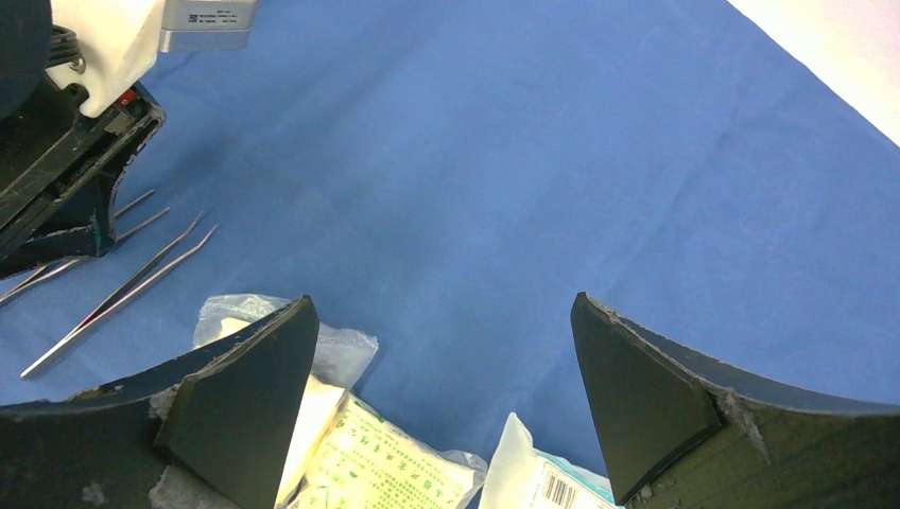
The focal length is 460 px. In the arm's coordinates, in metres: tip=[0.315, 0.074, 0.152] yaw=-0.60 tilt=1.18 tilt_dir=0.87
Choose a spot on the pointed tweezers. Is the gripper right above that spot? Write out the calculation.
Pointed tweezers: pixel (136, 285)
Where the gripper would land: (390, 346)
Error right in the picture ~ -0.145 m
Error up in the picture ~ 0.031 m
Picture right, in the arm's axes = (cos(yaw), sin(yaw)) = (cos(-0.60), sin(-0.60)) = (0.825, -0.565)
Picture up, in the arm's axes = (-sin(yaw), cos(yaw)) = (0.565, 0.825)
Move = error right * picture right + error up * picture up = -0.145 * (0.825, -0.565) + 0.031 * (0.565, 0.825) = (-0.102, 0.107) m
Target = tip + move = (0.315, 0.074) + (-0.102, 0.107) = (0.213, 0.181) m
Length of the move = sqrt((-0.102)**2 + 0.107**2) = 0.148 m
Lined up (within 0.02 m)? 0.148 >= 0.02, so no
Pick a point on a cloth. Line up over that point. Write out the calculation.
Cloth: pixel (464, 159)
Where the gripper would land: (390, 346)
Error right in the picture ~ 0.047 m
Error up in the picture ~ 0.130 m
Picture right, in the arm's axes = (cos(yaw), sin(yaw)) = (cos(-0.60), sin(-0.60)) = (0.825, -0.565)
Picture up, in the arm's axes = (-sin(yaw), cos(yaw)) = (0.565, 0.825)
Move = error right * picture right + error up * picture up = 0.047 * (0.825, -0.565) + 0.130 * (0.565, 0.825) = (0.112, 0.081) m
Target = tip + move = (0.315, 0.074) + (0.112, 0.081) = (0.427, 0.155) m
Length of the move = sqrt(0.112**2 + 0.081**2) = 0.138 m
Lined up before the move (within 0.02 m)? 0.138 >= 0.02, so no
